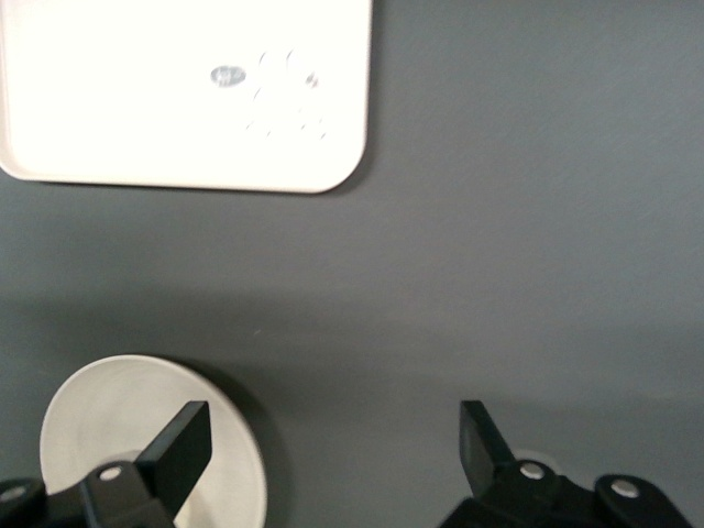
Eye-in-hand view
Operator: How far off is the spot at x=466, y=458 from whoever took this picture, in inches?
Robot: 5.4 inches
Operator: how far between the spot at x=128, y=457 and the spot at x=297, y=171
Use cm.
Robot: 27.9 centimeters
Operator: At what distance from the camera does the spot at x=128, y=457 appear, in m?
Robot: 0.356 meters
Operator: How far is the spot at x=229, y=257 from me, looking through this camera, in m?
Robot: 0.324 meters
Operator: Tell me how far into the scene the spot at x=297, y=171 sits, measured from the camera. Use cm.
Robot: 30.1 centimeters
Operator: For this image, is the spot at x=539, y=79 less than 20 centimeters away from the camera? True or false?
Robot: false
